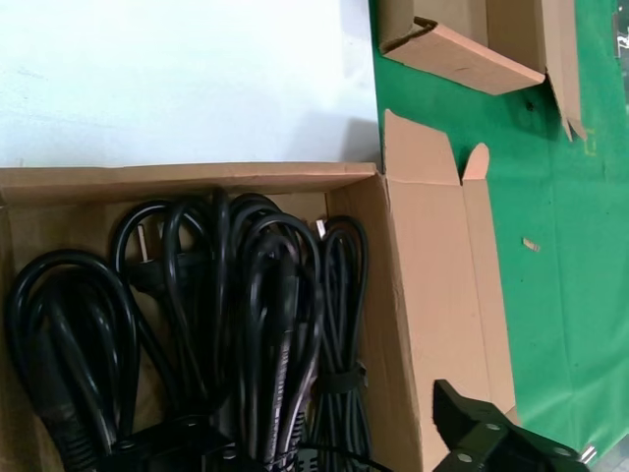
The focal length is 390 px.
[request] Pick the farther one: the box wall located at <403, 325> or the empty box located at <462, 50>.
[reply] the empty box
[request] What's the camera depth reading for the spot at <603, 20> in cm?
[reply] approx. 60.0 cm
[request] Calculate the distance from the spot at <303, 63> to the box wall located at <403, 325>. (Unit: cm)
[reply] approx. 18.5 cm
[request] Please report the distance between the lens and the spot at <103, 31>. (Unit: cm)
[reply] approx. 19.1 cm
